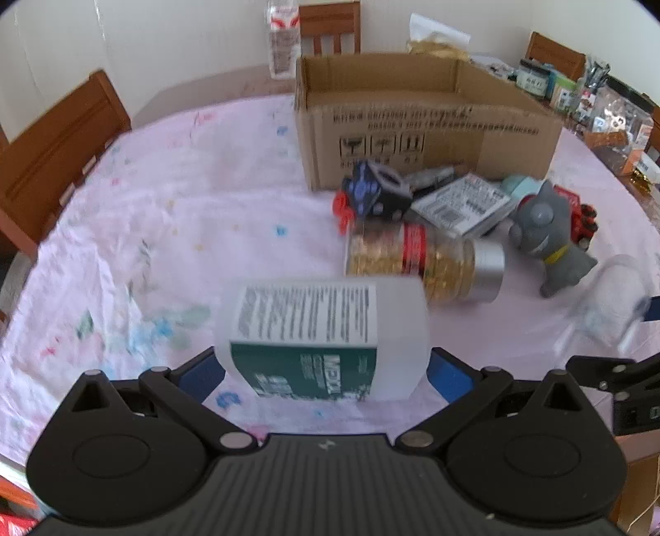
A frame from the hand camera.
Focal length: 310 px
Operator: Need the closer of the white bottle and the desk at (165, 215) to the camera. Format: JSON
Robot: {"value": "white bottle"}
Operator: Length of the straight line joining the white bottle at (322, 334) and the desk in cm? Format: JSON
Robot: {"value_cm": 21.5}
Operator: How long is the white bottle at its longest point in cm? Format: JSON
Robot: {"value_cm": 7.9}
